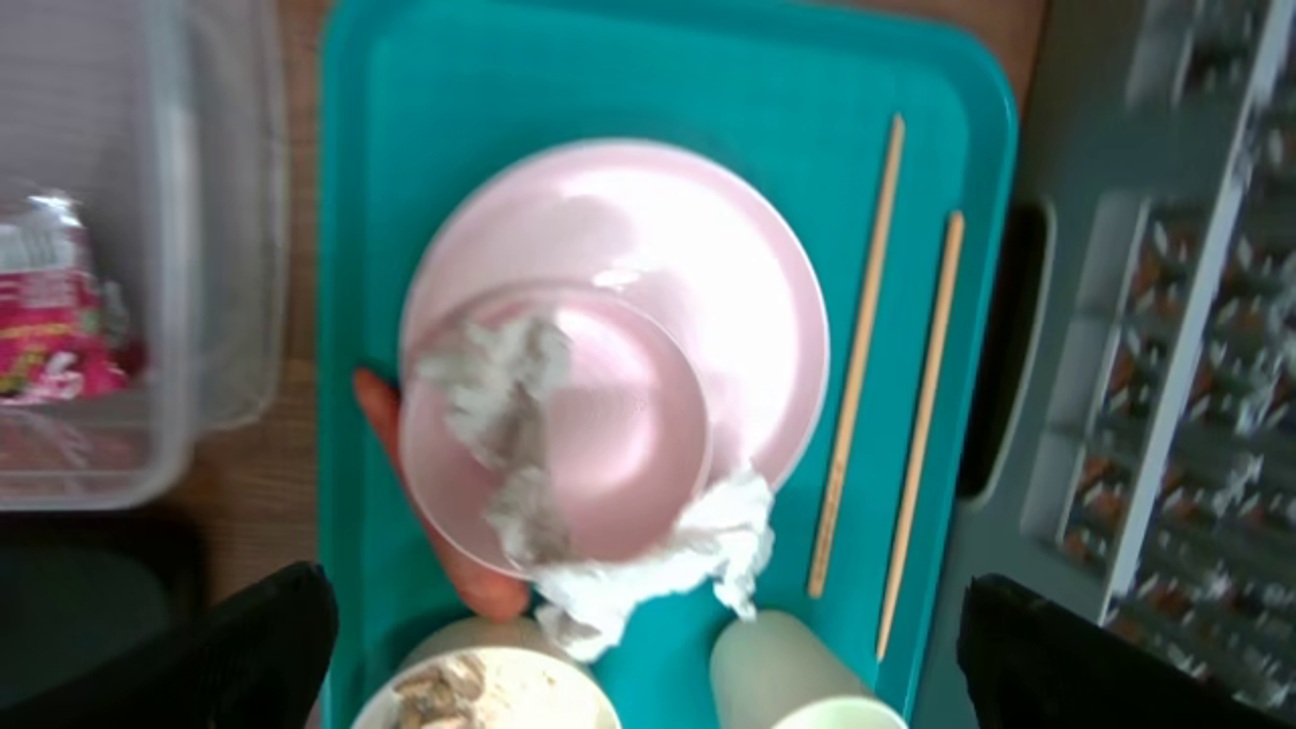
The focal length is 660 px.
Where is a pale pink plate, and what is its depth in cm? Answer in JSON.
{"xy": [618, 215], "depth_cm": 28.6}
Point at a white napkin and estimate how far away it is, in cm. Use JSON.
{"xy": [497, 375], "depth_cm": 24.5}
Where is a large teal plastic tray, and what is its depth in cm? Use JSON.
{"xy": [470, 82], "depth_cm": 27.3}
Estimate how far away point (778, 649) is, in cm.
30.4
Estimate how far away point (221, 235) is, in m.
0.267
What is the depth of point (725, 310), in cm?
30.5
